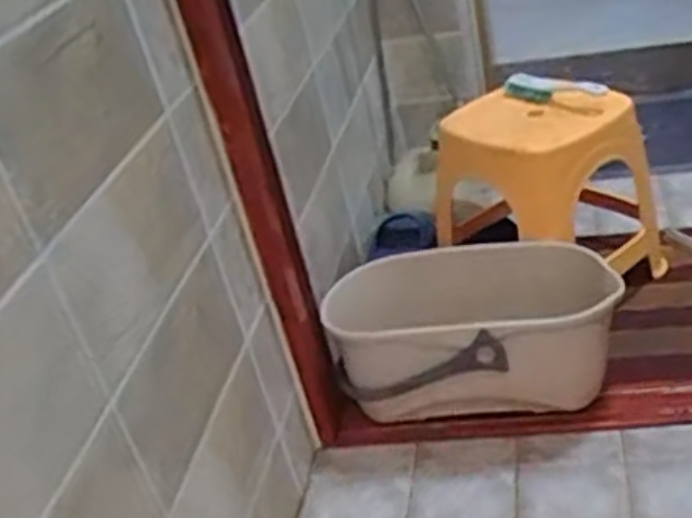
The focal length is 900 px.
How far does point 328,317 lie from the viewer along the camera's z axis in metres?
1.33

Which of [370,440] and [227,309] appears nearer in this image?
[227,309]

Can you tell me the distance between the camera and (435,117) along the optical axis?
2200mm

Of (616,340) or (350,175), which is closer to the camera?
(616,340)

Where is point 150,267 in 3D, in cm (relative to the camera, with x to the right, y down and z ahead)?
(-18.9, 1.1, 93.0)

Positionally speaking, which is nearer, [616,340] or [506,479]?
[506,479]

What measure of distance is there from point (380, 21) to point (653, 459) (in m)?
1.14

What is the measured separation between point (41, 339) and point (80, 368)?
0.06 meters

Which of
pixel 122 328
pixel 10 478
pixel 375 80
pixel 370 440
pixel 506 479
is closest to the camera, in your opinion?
pixel 10 478

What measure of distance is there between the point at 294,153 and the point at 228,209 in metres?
0.39

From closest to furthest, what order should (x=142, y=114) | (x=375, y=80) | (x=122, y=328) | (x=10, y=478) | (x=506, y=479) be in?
1. (x=10, y=478)
2. (x=122, y=328)
3. (x=142, y=114)
4. (x=506, y=479)
5. (x=375, y=80)

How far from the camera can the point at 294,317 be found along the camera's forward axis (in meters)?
1.28

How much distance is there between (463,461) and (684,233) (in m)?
0.70

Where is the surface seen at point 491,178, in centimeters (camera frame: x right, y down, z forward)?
(23.4, -12.7, 142.9)

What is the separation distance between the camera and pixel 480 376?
1.22m

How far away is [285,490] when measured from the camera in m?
1.23

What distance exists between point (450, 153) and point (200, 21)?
1.717 ft

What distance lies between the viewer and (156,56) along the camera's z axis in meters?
1.00

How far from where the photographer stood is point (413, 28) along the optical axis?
207.3 cm

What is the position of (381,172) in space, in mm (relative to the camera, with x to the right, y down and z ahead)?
(82, -181, 1940)

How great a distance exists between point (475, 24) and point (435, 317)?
101.1 centimetres

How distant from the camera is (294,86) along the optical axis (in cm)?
143.5

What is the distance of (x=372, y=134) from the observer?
1914 mm
